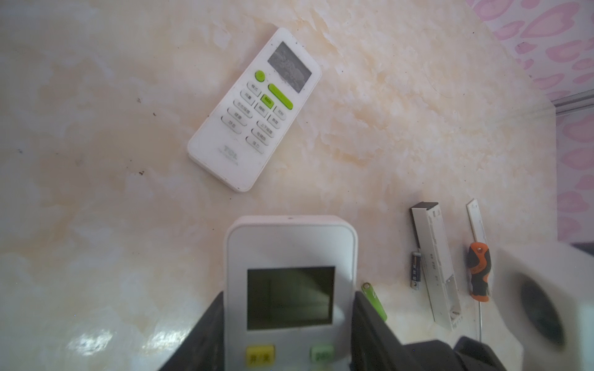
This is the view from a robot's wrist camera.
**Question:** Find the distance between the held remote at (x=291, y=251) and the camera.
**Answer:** 81mm

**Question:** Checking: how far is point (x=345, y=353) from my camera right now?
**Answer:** 88mm

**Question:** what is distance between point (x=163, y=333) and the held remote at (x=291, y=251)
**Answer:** 132mm

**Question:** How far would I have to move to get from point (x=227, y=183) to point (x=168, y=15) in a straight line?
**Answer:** 130mm

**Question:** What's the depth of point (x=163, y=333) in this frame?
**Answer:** 145mm

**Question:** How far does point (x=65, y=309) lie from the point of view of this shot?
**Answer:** 125mm

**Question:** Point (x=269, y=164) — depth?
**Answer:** 189mm

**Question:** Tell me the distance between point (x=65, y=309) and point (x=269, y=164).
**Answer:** 161mm

